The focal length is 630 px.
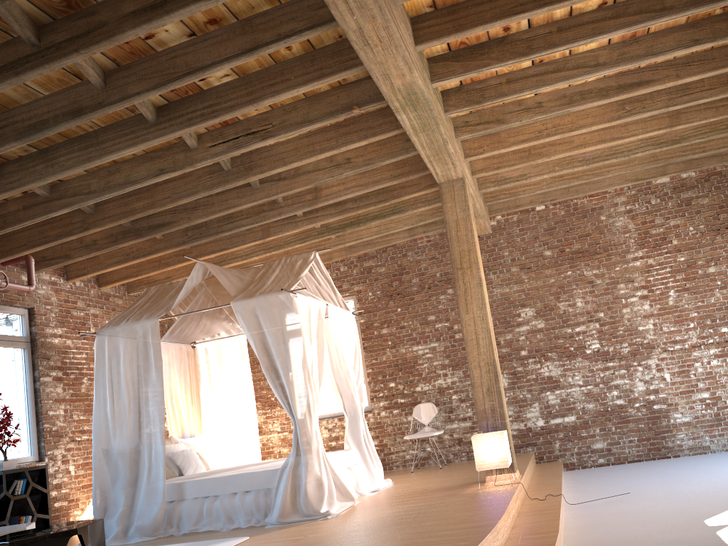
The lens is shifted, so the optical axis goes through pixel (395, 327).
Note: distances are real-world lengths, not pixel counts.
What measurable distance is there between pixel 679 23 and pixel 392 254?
506cm

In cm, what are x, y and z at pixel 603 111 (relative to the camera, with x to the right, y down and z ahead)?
(213, -221, 644)

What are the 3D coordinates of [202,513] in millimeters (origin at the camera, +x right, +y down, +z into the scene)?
(-1805, 1757, 5912)

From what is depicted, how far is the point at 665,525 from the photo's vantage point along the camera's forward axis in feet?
15.4

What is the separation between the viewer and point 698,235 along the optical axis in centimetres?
834

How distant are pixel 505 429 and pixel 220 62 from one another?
4.10m

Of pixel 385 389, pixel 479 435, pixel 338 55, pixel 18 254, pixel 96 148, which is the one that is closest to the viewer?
pixel 338 55

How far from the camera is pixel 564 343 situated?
28.4ft

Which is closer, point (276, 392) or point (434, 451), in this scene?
point (276, 392)

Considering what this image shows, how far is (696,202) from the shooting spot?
8377mm

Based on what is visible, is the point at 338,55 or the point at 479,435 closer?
the point at 338,55

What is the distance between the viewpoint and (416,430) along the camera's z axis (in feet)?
29.8

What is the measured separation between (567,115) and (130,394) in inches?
208

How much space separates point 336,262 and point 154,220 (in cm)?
317

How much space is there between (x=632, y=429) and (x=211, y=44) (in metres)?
6.84

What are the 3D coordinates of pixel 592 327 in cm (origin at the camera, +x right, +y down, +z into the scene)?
(270, 0, 858)

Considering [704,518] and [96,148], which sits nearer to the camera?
[704,518]

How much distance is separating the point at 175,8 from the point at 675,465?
7009 millimetres

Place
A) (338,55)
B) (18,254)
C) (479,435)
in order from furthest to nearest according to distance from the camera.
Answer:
(18,254)
(479,435)
(338,55)

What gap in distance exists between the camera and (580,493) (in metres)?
6.59

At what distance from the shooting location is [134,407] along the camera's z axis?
624 cm

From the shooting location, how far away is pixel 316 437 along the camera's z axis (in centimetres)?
584

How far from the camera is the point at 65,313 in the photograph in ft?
25.9
